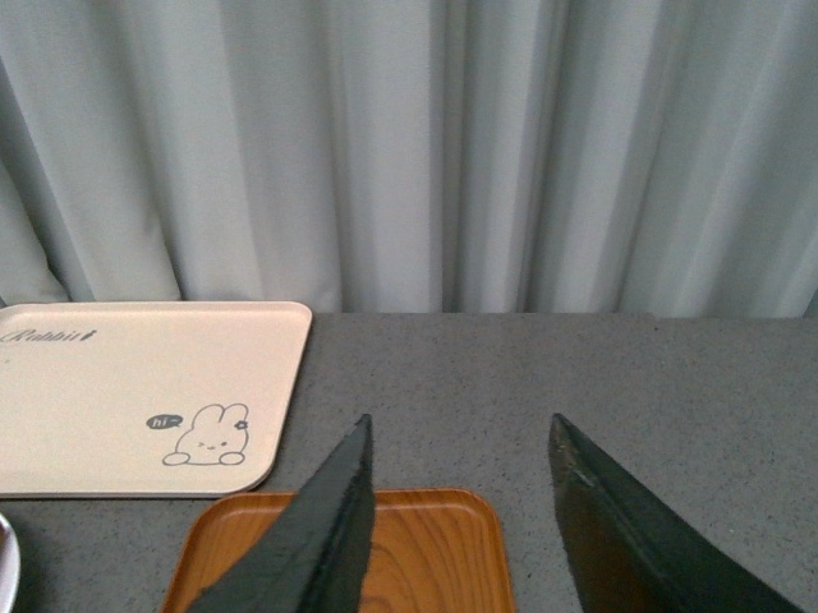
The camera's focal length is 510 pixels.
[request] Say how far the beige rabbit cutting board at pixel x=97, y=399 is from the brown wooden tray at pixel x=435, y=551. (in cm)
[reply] 35.4 centimetres
